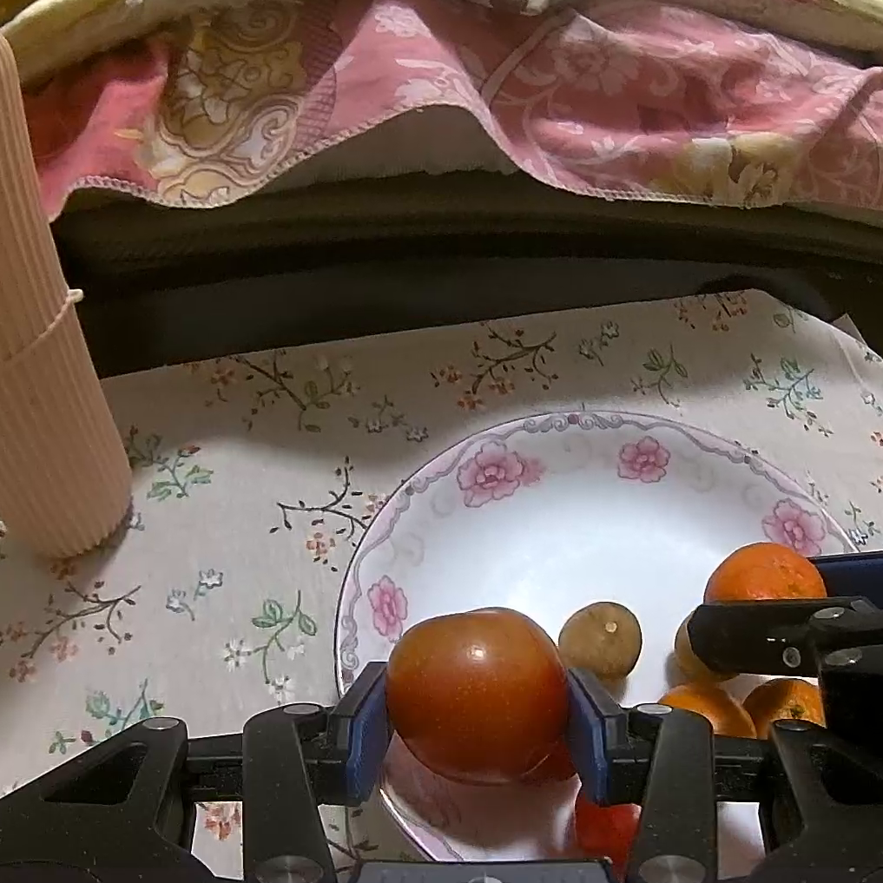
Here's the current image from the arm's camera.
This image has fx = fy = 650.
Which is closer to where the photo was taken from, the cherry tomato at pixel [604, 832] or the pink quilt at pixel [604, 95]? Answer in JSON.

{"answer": "cherry tomato"}

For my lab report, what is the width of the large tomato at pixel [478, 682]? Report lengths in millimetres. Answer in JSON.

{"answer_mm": 37}

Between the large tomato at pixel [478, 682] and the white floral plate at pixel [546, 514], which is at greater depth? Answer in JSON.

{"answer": "white floral plate"}

